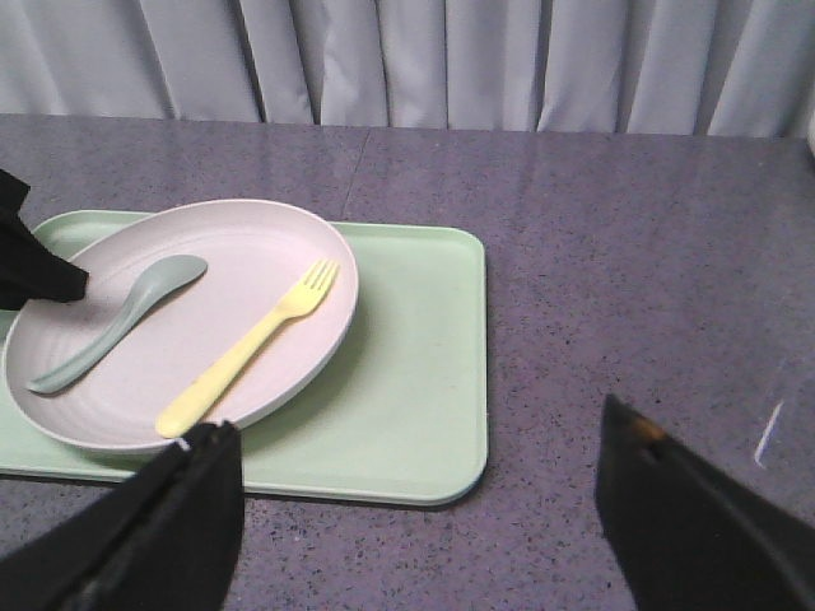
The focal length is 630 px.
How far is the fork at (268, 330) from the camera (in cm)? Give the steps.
Physical size ≈ 17.4 cm
Edge pixels: (161, 435), (337, 263)
Apparent size = √((337 − 161)² + (435 − 263)²) = 246 px
Depth = focal length × physical size / apparent size = 630 × 17.4 / 246 = 44.6 cm
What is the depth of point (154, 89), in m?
0.75
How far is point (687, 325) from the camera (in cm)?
45.1
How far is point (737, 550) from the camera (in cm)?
7.1
